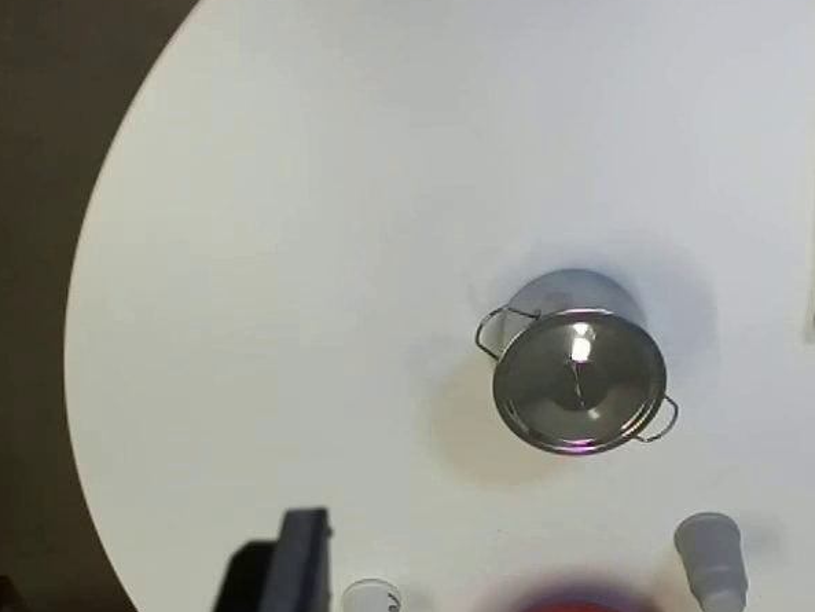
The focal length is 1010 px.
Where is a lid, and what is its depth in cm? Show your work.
Position in the image: (583, 366)
Edge pixels: (494, 382), (664, 382)
Size in pixels = 664 - 494 = 170 px
Actual size: about 9.7 cm
Distance from the camera = focal length * actual size / size in pixels = 1010 * 9.7 / 170 = 57.6 cm
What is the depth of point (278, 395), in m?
0.700
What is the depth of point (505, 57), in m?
0.554
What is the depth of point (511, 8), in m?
0.540
